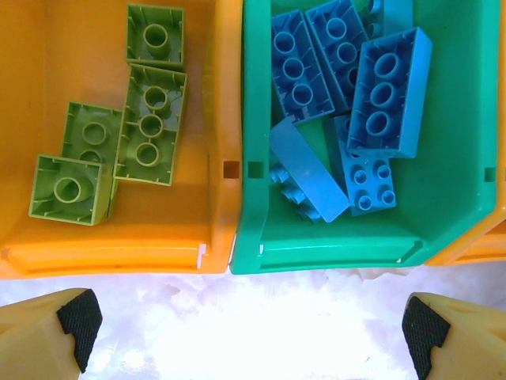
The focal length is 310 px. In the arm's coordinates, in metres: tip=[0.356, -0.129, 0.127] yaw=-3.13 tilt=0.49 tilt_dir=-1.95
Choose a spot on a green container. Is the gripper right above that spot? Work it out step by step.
Green container: at (340, 245)
Where the gripper would land: (224, 259)
Error right in the picture ≈ 0.064 m
Error up in the picture ≈ 0.004 m
Picture right, in the arm's axes = (cos(yaw), sin(yaw)) = (cos(-3.13), sin(-3.13)) = (-1.000, -0.012)
Picture up, in the arm's axes = (-sin(yaw), cos(yaw)) = (0.012, -1.000)
Move = error right * picture right + error up * picture up = 0.064 * (-1.000, -0.012) + 0.004 * (0.012, -1.000) = (-0.064, -0.005) m
Goal = tip + move = (0.356, -0.129) + (-0.064, -0.005) = (0.292, -0.134) m
Distance to move = sqrt((-0.064)^2 + (-0.005)^2) = 0.064 m
Lined up (within 0.02 m)? 0.064 >= 0.02, so no
